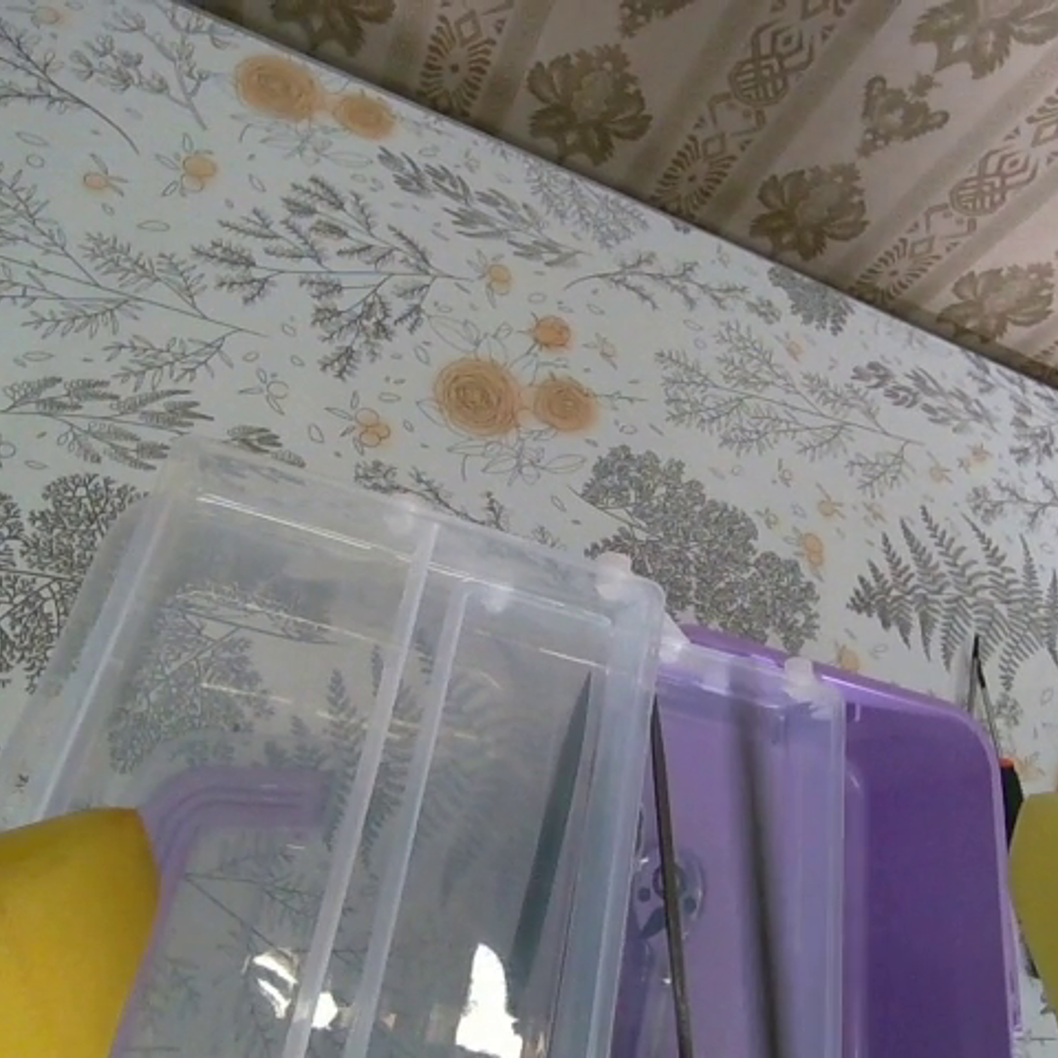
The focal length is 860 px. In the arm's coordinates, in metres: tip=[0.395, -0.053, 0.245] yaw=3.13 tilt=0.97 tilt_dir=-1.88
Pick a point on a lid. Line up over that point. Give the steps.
Lid: pixel (364, 706)
Spot straight below the gripper: (307, 914)
Offset right in the image ≈ 0.012 m
Offset up in the image ≈ 0.070 m
Image right, in the arm's axes = (cos(yaw), sin(yaw)) = (cos(3.13), sin(3.13)) = (-1.000, 0.012)
Image up, in the arm's axes = (-sin(yaw), cos(yaw)) = (-0.012, -1.000)
Move = offset right * image right + offset up * image up = 0.012 * (-1.000, 0.012) + 0.070 * (-0.012, -1.000) = (-0.013, -0.070) m
Target = tip + move = (0.395, -0.053) + (-0.013, -0.070) = (0.382, -0.123) m
Length of the move = sqrt((-0.013)^2 + (-0.070)^2) = 0.071 m
Lined up already (within 0.02 m)? 0.071 >= 0.02, so no
